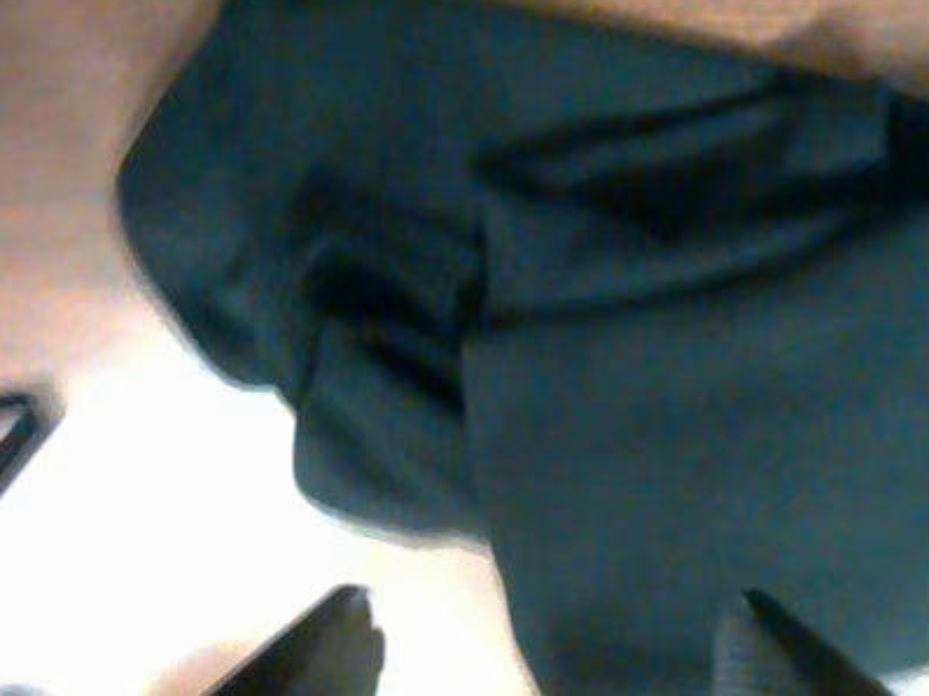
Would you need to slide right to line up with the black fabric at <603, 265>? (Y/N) Y
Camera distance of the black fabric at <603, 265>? 231 mm
